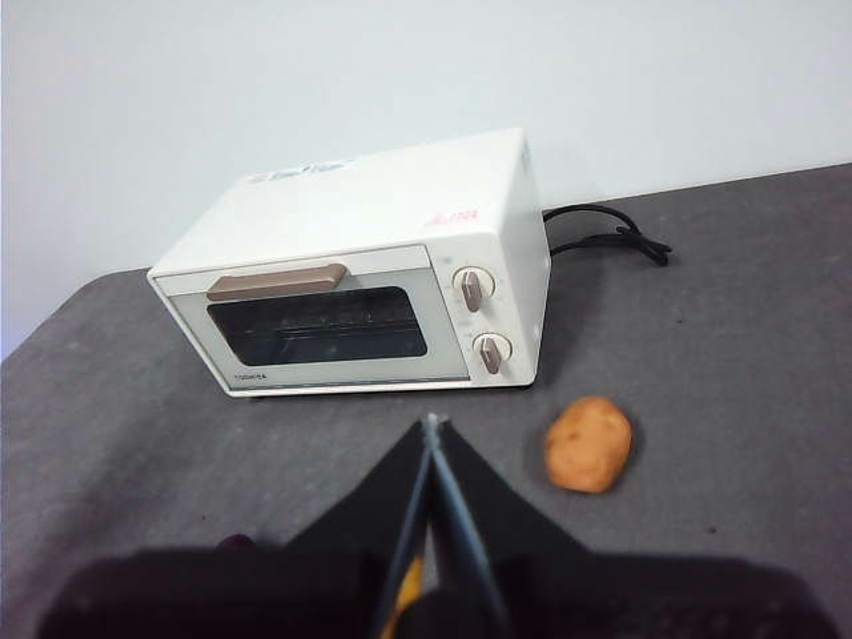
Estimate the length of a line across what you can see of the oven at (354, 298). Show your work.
Actual size ≈ 26.1 cm
Opposite edges: (329, 162), (372, 391)
Apparent size = √((372 - 329)² + (391 - 162)²) = 233 px
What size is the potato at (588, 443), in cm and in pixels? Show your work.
Actual size ≈ 8.2 cm
Opposite edges: (580, 492), (596, 396)
Apparent size = √((596 - 580)² + (492 - 396)²) = 97 px
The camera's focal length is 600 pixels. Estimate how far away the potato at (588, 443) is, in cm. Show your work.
Distance = focal length · actual size / apparent size = 600 · 8.2 / 97 = 50.7 cm
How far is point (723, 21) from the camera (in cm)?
69.3
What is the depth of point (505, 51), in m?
0.752
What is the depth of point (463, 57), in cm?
76.5
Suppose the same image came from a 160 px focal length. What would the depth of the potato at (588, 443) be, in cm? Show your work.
Distance = focal length · actual size / apparent size = 160 · 8.2 / 97 = 13.5 cm
